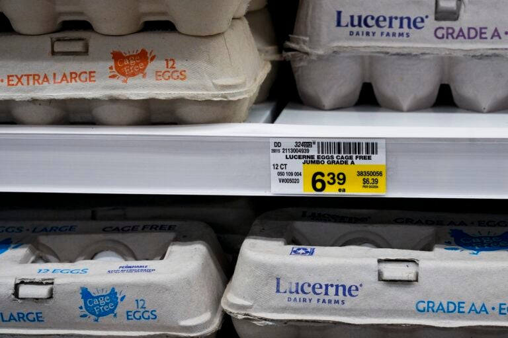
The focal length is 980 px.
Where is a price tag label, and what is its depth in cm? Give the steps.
Position in the image: (328, 166)
Edge pixels: (271, 165), (385, 168)
Apparent span = sqrt((385 - 271)^2 + (168 - 165)^2) = 114 px
Physical span: about 6.7 cm
Depth = focal length * physical span / apparent span = 980 * 6.7 / 114 = 57.6 cm
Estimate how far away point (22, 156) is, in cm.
59.6
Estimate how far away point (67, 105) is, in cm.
61.5
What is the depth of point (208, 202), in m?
0.717
